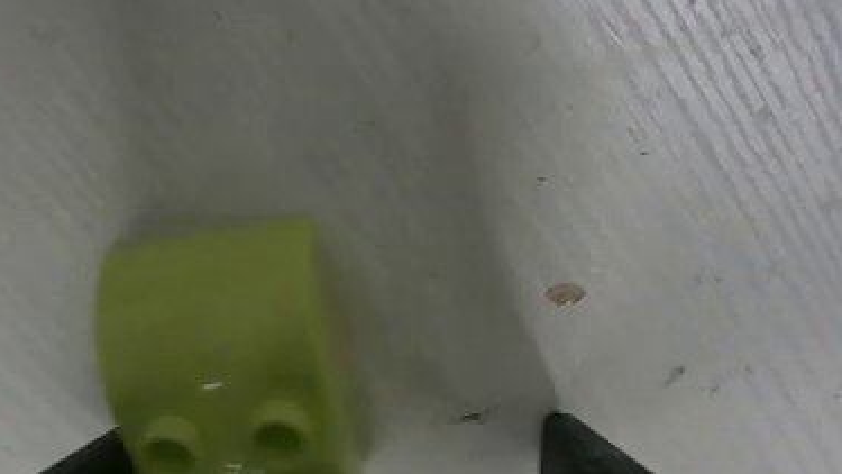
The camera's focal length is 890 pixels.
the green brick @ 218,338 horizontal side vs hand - Left
